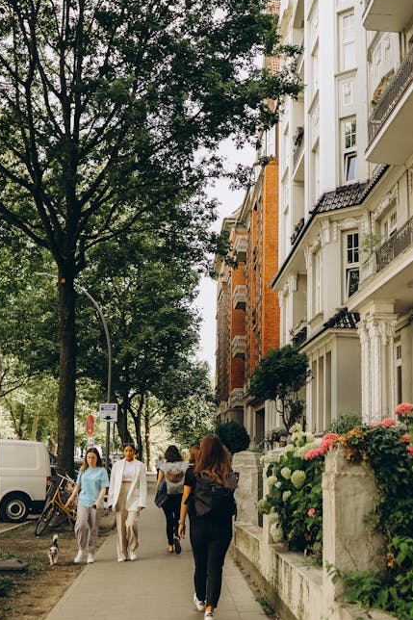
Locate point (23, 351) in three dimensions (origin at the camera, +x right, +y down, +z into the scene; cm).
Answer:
(-799, 184, 3502)

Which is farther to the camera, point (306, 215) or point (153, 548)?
point (306, 215)

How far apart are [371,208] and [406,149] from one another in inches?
233

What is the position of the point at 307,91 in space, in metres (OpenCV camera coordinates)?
(4.36, -9.37, 34.07)

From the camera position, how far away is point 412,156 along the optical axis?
20.2 metres

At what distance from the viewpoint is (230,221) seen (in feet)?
226

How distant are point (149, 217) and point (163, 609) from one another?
45.0ft

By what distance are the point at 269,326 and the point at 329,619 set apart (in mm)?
41530

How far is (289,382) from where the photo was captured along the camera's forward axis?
99.6 ft

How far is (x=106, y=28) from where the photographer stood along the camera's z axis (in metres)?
17.1

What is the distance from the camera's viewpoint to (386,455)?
15.9 feet

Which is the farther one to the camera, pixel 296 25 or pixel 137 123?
pixel 296 25

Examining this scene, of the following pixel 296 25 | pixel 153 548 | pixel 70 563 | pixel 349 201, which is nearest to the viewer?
pixel 70 563

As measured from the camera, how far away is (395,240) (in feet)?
60.8

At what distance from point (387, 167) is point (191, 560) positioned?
14.0 m

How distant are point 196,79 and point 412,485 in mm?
14275

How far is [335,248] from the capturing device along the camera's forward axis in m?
27.7

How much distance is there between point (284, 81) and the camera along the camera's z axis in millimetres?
18658

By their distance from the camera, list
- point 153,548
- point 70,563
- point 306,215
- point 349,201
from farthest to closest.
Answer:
point 306,215 > point 349,201 > point 153,548 > point 70,563

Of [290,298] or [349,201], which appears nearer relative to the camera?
[349,201]

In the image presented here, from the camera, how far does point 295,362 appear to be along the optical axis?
30156 mm

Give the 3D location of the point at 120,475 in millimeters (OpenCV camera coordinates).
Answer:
(-1328, 2570, 12335)

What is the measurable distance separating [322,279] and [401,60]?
887 cm
